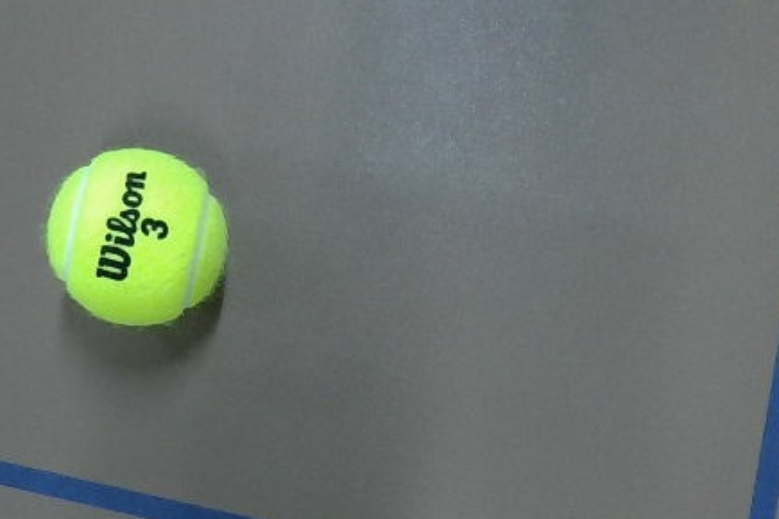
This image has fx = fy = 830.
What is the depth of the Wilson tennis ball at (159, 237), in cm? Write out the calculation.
Real size ≈ 6.6 cm
Opposite edges: (47, 237), (226, 237)
Size in the image = 226 - 47 = 179 px
Depth = focal length × real size / size in the image = 830 × 6.6 / 179 = 30.6 cm
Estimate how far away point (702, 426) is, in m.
0.34
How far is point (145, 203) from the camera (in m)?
0.30
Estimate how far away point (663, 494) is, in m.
0.34
